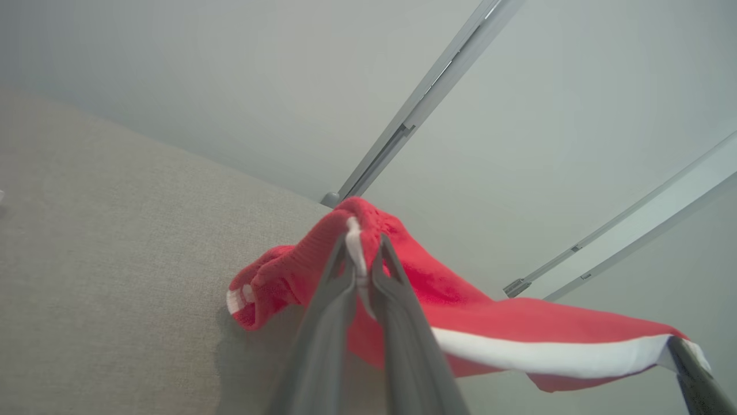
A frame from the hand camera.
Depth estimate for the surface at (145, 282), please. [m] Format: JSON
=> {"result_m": 0.212}
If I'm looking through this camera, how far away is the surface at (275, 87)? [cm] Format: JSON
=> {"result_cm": 54.8}
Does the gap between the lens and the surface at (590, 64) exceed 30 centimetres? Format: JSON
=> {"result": true}
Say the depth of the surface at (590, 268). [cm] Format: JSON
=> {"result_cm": 111.7}
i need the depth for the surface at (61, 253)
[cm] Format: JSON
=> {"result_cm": 19.0}
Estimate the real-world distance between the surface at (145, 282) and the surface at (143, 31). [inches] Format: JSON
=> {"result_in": 18.5}
